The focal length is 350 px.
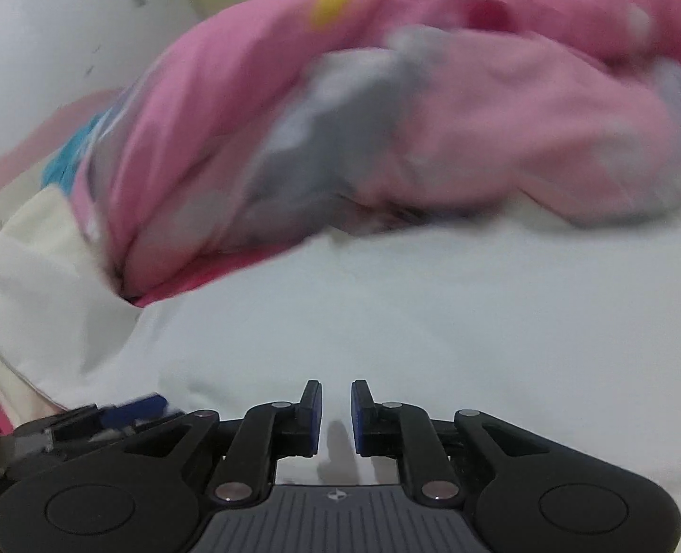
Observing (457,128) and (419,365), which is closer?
(419,365)

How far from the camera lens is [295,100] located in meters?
0.297

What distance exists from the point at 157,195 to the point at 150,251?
88 millimetres

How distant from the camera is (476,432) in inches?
3.10

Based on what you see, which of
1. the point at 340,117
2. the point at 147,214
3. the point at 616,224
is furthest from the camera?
the point at 147,214

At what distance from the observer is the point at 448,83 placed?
9.06 inches

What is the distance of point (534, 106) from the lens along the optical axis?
0.204 meters

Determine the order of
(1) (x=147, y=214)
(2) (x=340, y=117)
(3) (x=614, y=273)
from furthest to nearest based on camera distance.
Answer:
(1) (x=147, y=214)
(2) (x=340, y=117)
(3) (x=614, y=273)

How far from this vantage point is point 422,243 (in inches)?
11.59

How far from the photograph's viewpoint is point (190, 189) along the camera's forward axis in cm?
36.4

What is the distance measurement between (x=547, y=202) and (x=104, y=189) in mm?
450

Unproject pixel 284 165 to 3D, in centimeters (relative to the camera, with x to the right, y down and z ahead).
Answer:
(-5.1, -10.3, 31.2)

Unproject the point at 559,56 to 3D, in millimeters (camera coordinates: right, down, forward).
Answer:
(167, -175, 195)

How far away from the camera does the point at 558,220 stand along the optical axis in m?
0.228

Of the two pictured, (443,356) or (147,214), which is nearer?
(443,356)

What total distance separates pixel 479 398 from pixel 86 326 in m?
0.409

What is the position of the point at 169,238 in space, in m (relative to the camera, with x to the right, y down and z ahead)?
(-0.211, -0.050, 0.401)

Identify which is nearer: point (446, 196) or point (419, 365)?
point (419, 365)

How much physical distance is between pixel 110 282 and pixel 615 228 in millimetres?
539

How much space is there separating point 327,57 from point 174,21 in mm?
1963

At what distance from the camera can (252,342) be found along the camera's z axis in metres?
0.256

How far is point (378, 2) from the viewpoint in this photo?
0.242 meters

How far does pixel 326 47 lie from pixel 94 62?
5.060ft
